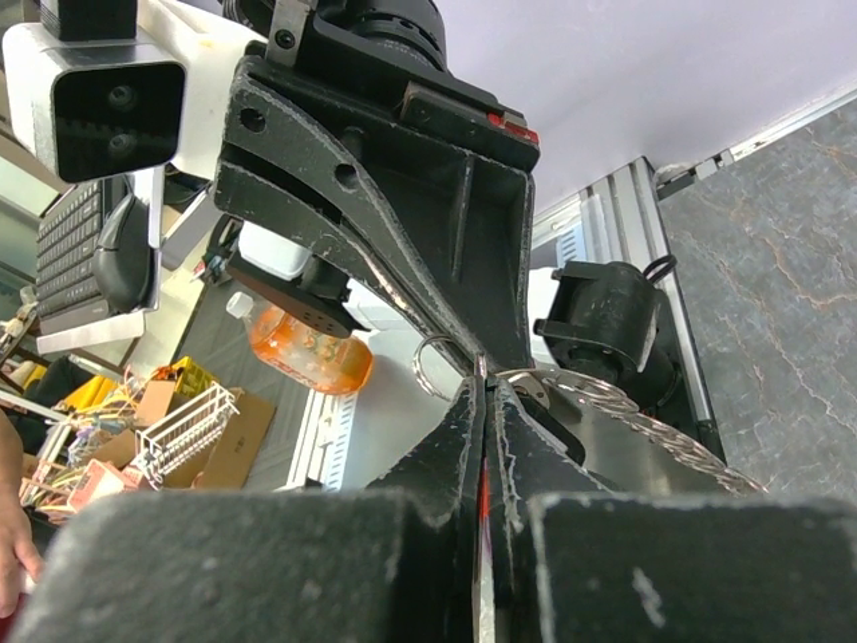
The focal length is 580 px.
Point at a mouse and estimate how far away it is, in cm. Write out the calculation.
Position in the image: (122, 255)
Edges: (123, 198), (123, 312)
Apparent span = 312 − 198 = 114 px
True span ≈ 9.6 cm
Distance from the camera = focal length × true span / apparent span = 580 × 9.6 / 114 = 48.8 cm
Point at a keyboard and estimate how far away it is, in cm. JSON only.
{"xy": [75, 217], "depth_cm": 58.9}
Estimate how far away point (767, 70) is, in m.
0.60
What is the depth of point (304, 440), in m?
0.83
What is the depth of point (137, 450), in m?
2.45
